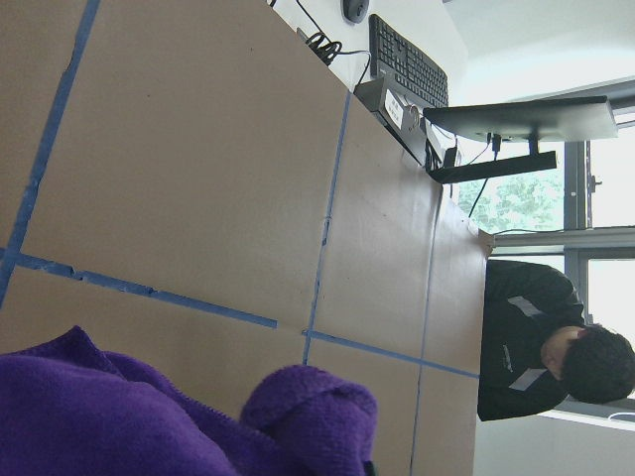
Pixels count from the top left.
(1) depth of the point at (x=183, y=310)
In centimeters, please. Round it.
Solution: Roughly 48 centimeters.
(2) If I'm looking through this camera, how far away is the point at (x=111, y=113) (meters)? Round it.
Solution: Roughly 0.42 meters.
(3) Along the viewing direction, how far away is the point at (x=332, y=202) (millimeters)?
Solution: Roughly 713 millimeters.
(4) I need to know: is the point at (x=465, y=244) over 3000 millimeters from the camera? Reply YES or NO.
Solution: NO.
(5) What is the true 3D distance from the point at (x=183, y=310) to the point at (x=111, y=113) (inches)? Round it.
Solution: Roughly 8 inches.
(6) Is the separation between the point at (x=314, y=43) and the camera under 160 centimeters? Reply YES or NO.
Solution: YES.
